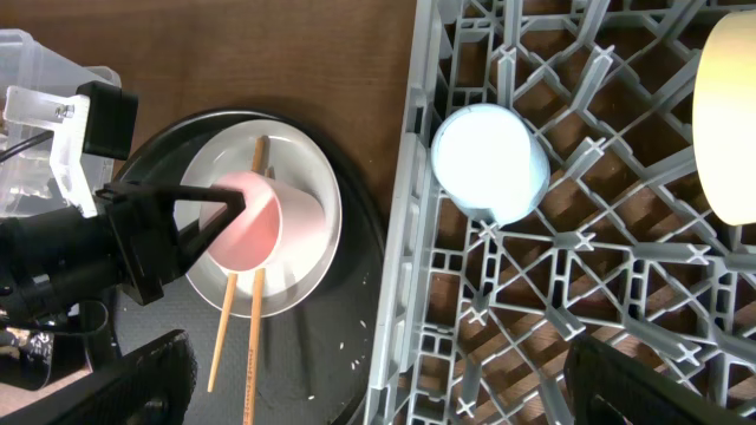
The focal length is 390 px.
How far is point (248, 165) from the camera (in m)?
0.39
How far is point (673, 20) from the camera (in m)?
0.25
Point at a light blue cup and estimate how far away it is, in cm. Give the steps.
Position in the image: (489, 163)
Opposite edges: (448, 194), (530, 135)
Size in pixels = √((530 - 448)² + (194 - 135)²) = 101 px
True size ≈ 5.6 cm
Depth = focal length × true size / size in pixels = 390 × 5.6 / 101 = 21.6 cm
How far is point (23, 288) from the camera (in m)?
0.20
